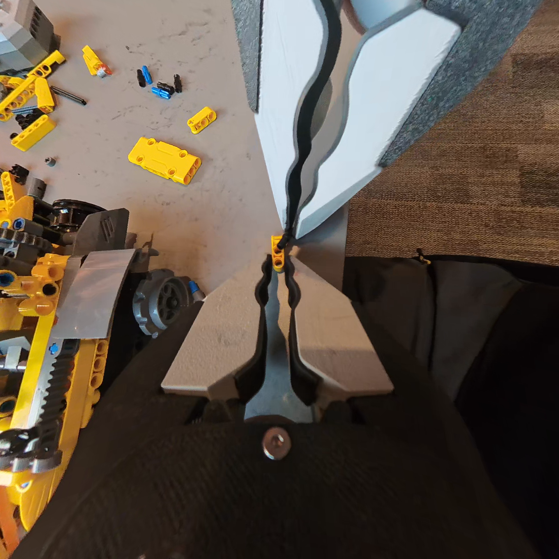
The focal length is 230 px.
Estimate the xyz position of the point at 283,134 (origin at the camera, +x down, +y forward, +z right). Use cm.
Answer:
(-6.5, 10.5, 0.2)

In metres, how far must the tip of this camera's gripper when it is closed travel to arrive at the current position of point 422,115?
0.097

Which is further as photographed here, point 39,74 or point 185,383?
point 39,74

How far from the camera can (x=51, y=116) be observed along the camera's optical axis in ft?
0.727

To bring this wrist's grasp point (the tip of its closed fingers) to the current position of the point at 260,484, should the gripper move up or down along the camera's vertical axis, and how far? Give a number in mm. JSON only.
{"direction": "down", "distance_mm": 54}

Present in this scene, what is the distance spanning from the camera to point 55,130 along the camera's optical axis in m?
0.216

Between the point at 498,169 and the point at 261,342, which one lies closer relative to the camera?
the point at 261,342

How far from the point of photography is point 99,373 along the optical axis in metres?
0.118

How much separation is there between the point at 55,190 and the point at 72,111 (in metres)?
0.084

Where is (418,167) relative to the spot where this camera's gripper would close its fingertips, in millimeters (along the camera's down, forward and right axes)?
(-406, 730, 523)

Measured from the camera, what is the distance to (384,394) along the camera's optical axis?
0.207 ft

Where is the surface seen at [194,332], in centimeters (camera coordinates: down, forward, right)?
(1.8, 8.1, -2.9)

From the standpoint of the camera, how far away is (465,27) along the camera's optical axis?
6.4 cm

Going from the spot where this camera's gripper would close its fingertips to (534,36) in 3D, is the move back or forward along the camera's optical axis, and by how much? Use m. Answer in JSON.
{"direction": "forward", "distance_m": 0.782}

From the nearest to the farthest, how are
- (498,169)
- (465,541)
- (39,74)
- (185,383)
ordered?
(465,541) → (185,383) → (39,74) → (498,169)

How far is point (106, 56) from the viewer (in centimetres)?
23.1

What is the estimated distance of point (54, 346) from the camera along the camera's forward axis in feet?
0.336

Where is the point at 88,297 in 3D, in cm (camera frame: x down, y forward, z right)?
(0.8, 9.9, -8.1)

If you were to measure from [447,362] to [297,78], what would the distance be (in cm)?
23.8

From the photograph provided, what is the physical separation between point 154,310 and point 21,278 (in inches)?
2.00

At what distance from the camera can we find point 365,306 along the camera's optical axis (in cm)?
25.4

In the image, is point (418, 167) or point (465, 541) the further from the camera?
point (418, 167)

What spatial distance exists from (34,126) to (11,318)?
0.202 metres

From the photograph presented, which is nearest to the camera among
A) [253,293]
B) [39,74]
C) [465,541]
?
[465,541]

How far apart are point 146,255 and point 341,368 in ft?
0.342

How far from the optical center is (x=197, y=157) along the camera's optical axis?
0.186 metres
